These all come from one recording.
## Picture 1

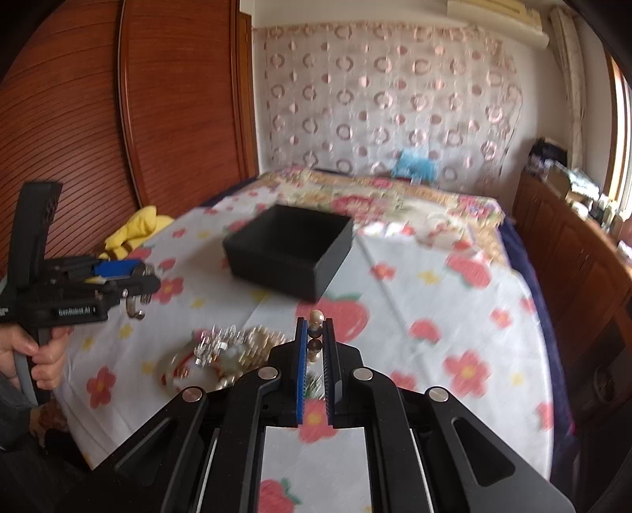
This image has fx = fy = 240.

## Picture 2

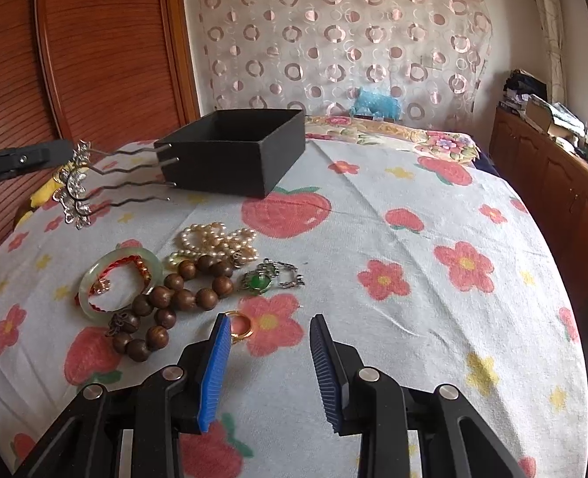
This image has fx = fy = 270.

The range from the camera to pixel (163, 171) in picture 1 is 0.849 m.
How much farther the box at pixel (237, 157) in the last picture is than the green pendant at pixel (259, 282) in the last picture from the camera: 0.067 m.
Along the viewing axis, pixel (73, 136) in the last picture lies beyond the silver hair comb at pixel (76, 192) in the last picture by 0.534 m.
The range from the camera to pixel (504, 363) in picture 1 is 0.190 m.
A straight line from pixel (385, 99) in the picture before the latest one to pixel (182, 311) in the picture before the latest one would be 2.078 m long.
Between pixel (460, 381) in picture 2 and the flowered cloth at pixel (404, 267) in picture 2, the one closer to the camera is pixel (460, 381) in picture 2.
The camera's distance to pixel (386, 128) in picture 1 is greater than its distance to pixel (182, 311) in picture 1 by 1.483 m.
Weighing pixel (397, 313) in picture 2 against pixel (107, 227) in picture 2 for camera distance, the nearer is pixel (397, 313) in picture 2.
